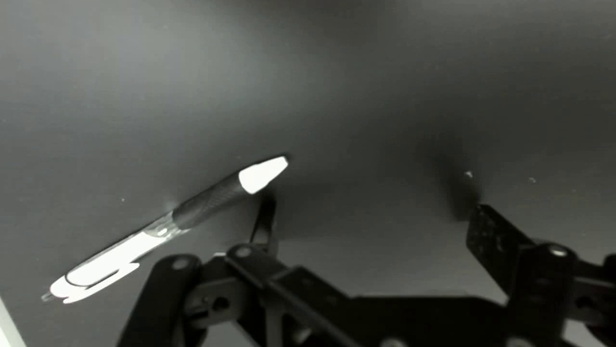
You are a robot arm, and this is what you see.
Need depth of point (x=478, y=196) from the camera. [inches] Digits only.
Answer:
6.2
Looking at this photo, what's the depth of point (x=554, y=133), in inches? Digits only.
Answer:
5.6
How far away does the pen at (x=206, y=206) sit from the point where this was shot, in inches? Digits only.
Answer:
6.0
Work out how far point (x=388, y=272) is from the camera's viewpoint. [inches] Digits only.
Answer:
7.0
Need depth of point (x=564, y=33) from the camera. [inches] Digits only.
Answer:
4.9
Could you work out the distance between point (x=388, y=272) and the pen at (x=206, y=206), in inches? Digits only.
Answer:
3.7
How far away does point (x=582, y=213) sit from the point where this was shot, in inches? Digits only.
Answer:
6.5
